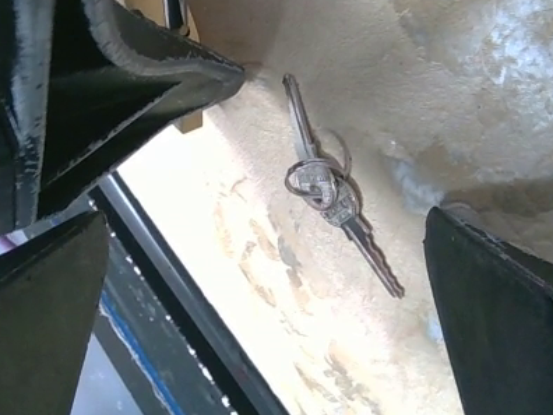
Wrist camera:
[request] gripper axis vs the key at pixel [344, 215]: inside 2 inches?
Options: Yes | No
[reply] Yes
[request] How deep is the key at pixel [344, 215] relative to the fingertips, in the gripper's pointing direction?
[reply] 0.6 inches
